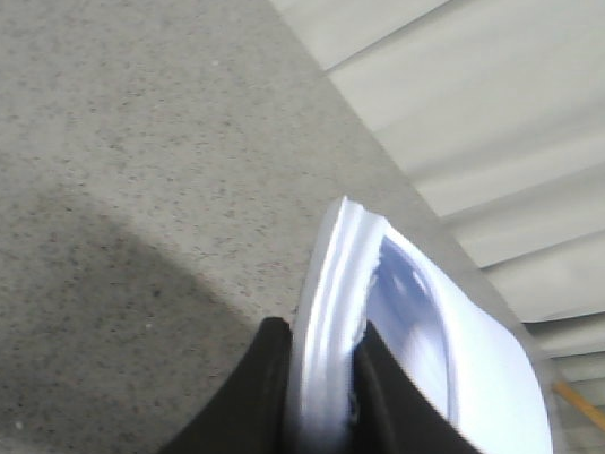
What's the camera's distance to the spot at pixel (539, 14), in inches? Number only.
17.9

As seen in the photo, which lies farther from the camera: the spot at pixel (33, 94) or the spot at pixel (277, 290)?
spot at pixel (277, 290)

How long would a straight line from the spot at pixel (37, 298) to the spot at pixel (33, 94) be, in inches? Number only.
3.8

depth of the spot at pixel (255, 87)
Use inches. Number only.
16.8

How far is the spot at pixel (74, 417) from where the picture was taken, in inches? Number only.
9.6

